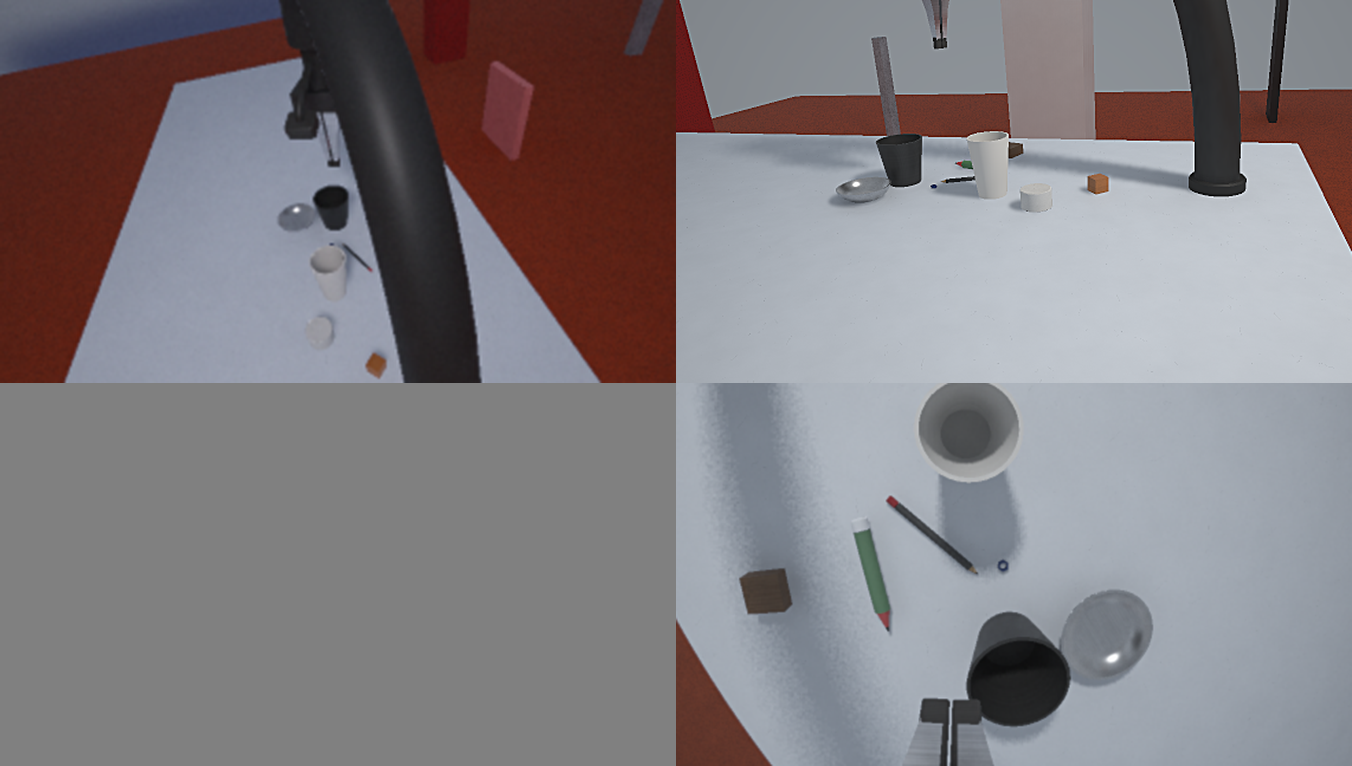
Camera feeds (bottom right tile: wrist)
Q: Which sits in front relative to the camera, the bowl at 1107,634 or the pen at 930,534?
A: pen
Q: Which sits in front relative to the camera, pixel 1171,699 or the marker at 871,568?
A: marker at 871,568
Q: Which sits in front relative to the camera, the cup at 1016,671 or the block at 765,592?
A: block
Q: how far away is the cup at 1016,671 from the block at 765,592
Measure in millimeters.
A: 261
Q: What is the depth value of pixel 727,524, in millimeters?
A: 352
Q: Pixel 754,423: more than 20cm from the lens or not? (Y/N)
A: Y.
